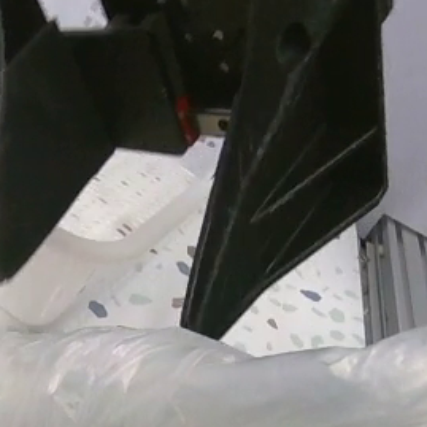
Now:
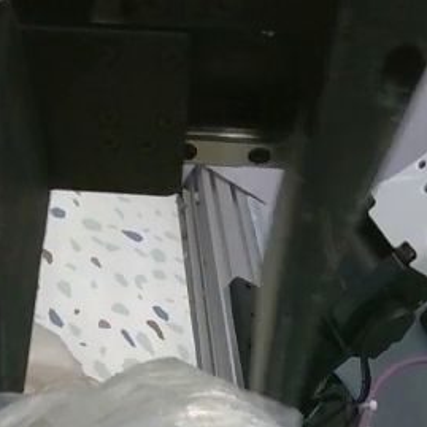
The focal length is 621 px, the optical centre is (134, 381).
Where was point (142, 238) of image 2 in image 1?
[320, 298]
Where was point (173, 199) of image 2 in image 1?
[354, 253]
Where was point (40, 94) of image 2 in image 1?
moved
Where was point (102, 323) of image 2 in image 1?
hidden
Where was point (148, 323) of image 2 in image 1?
hidden
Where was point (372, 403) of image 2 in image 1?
out of view
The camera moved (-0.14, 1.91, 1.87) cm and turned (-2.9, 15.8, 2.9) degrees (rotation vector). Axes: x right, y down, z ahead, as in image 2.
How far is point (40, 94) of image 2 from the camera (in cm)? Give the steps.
Match in image 1: it moved, so can't triangulate
Estimated depth ≈ 14.8 cm
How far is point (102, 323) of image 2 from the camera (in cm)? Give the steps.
Match in image 1: hidden, so can't triangulate
Estimated depth ≈ 44.0 cm
